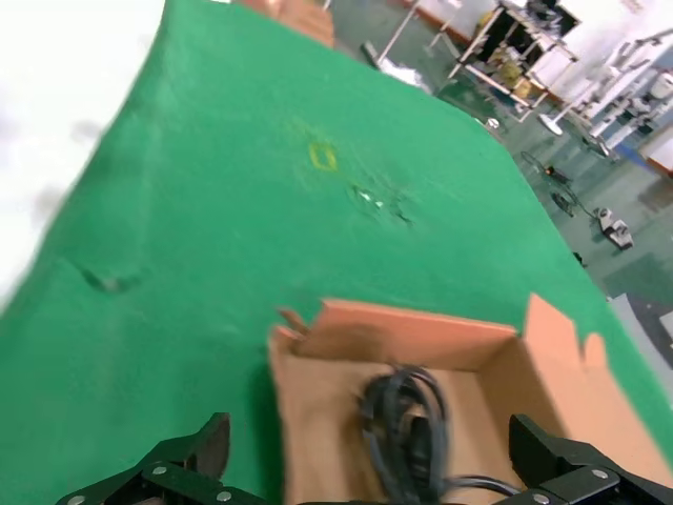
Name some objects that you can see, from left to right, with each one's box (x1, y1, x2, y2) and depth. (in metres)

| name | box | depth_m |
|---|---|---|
| open cardboard box | [269, 296, 673, 505] | 0.339 |
| coiled black cable | [361, 366, 521, 505] | 0.248 |

